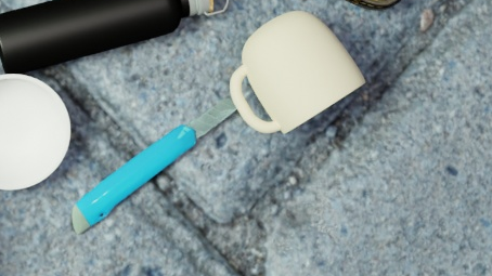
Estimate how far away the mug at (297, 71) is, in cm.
96.6
